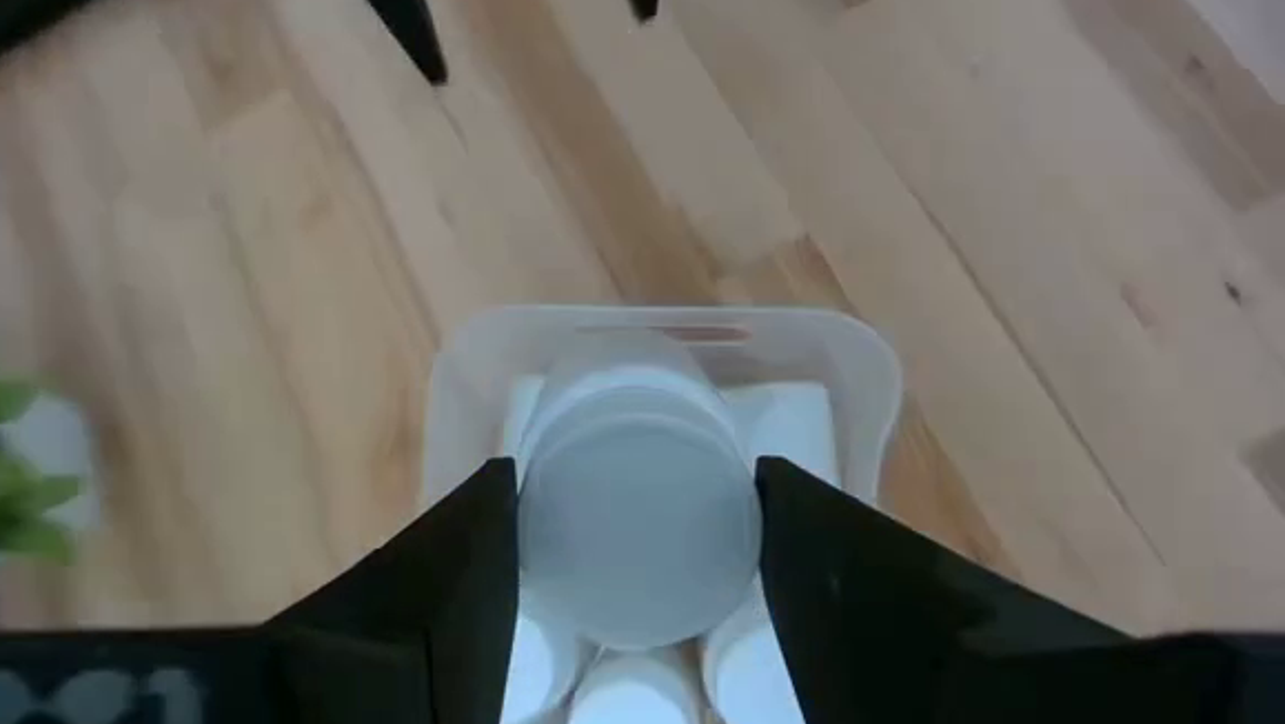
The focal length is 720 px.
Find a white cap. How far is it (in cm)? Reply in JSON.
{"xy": [635, 709], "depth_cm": 20.0}
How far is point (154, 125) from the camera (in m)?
0.355
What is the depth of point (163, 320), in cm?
33.4
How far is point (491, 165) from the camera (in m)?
0.321
